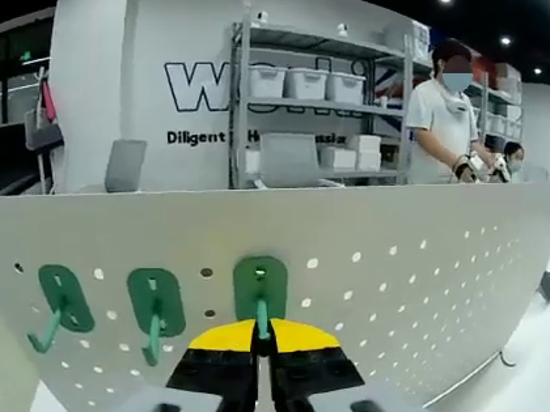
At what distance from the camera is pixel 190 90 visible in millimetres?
2217

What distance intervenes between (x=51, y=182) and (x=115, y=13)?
61.78 inches

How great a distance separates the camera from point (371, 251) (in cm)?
14.5

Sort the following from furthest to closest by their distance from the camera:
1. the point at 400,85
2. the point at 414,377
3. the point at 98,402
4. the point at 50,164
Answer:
the point at 400,85 > the point at 50,164 > the point at 414,377 > the point at 98,402

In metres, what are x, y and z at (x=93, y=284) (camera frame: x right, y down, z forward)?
(-0.086, 0.039, 0.109)

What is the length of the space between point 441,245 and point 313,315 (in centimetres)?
10.0

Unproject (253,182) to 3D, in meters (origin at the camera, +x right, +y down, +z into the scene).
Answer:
(-0.159, -0.174, 2.036)

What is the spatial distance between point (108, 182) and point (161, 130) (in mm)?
703

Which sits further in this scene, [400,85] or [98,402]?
[400,85]

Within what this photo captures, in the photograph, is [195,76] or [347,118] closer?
[195,76]

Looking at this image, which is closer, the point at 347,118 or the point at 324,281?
the point at 324,281

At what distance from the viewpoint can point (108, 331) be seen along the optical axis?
0.392 ft

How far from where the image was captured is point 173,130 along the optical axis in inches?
90.14

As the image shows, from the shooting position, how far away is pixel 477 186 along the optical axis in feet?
0.52

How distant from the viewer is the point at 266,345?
0.10 meters

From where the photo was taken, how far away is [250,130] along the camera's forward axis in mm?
2500

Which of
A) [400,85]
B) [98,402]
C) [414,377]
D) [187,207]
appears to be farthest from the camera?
[400,85]

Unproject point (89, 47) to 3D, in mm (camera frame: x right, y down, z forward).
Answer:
(-1494, -1277, 1599)

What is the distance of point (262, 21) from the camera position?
1666 millimetres

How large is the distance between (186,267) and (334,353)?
0.245 ft

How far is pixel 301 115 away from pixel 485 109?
7.883ft

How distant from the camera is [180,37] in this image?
2015mm

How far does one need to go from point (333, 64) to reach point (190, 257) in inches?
112.03
